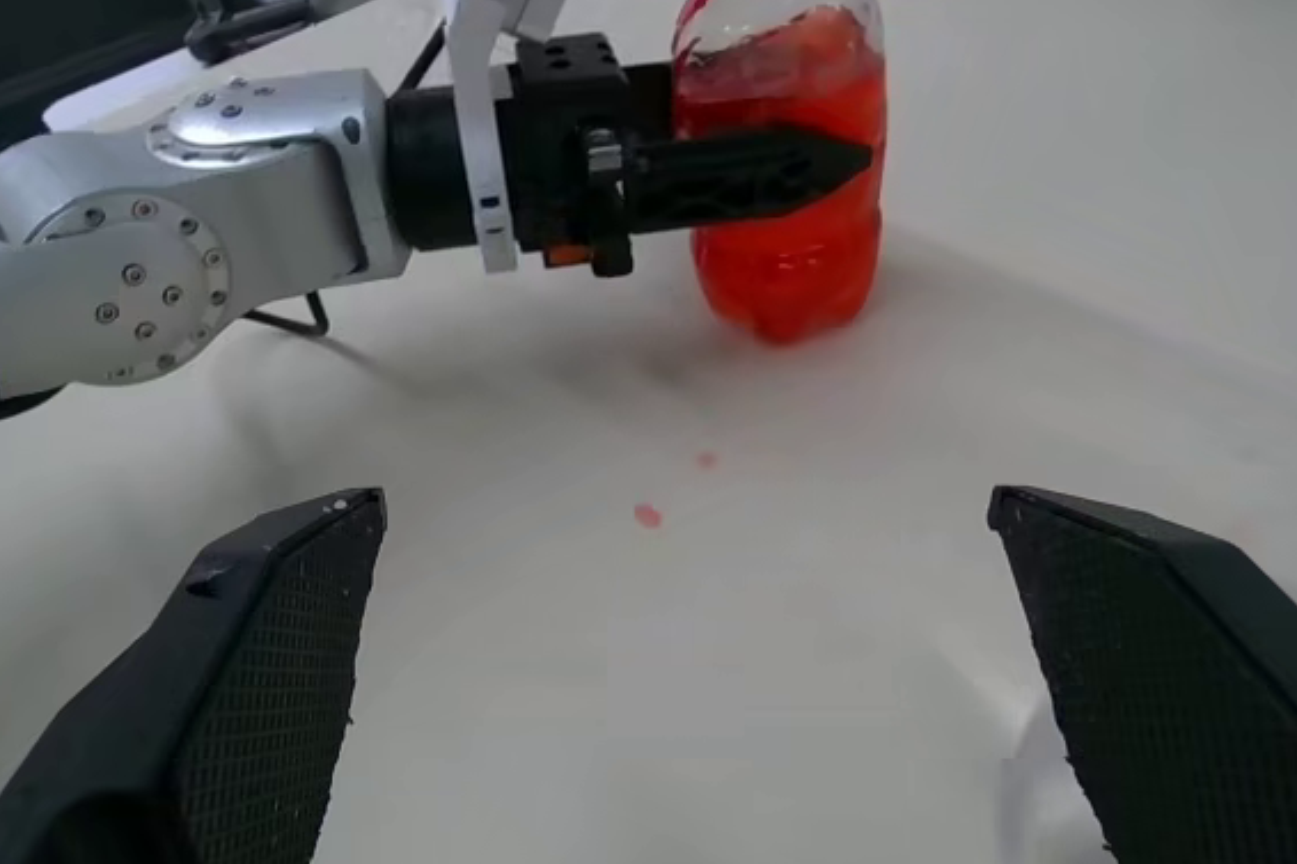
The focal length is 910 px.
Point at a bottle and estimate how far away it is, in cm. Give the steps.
Pixel: (777, 37)
Edge pixels: (674, 111), (885, 111)
Size in pixels = 885 - 674 = 211 px
Physical size: about 6.3 cm
Distance from the camera = focal length * physical size / size in pixels = 910 * 6.3 / 211 = 27.2 cm
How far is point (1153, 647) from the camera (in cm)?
7.5
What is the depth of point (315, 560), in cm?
8.2
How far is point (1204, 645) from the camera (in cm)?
6.8
